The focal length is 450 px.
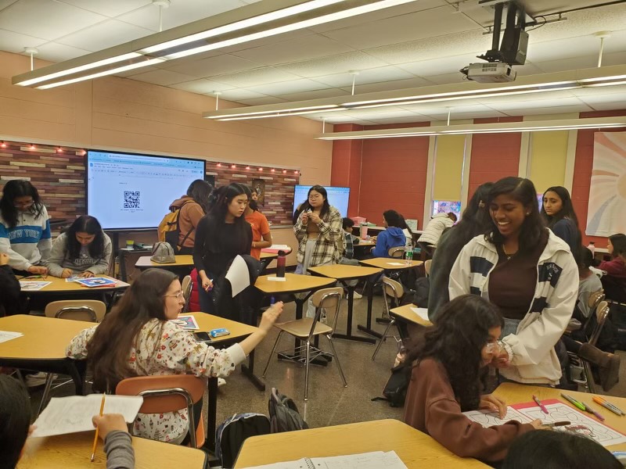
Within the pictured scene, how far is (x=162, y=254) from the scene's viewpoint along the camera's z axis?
4.65 metres

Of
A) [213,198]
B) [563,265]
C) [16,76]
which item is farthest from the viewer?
[16,76]

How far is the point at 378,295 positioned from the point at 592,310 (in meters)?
4.00

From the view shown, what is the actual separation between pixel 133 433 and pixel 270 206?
261 inches

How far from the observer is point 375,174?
9.45 metres

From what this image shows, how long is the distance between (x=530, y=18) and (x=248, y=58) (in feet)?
9.16

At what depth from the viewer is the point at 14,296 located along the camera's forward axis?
3.27 metres

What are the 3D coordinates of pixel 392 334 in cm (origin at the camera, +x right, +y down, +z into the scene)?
(93, 118, 523)

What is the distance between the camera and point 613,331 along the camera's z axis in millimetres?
3424

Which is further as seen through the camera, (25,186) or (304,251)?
(304,251)

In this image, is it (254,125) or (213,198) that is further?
(254,125)

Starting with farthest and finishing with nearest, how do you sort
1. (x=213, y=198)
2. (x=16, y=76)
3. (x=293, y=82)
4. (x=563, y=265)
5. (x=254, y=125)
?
(x=254, y=125), (x=293, y=82), (x=16, y=76), (x=213, y=198), (x=563, y=265)

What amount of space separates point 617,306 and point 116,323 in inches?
186

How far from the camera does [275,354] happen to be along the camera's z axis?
438cm

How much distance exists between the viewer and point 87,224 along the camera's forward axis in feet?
12.8

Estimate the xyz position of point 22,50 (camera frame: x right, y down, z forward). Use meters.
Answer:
(-3.24, -2.06, 4.96)

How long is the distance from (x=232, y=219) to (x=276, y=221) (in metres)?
4.89

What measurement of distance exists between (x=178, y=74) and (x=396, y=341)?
14.0 ft

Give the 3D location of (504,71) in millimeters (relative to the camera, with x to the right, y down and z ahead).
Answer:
(1389, -1184, 3230)

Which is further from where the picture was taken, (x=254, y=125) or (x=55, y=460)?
(x=254, y=125)

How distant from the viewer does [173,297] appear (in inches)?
78.5

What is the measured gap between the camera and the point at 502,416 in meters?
1.61

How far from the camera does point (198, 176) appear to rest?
6.98 m
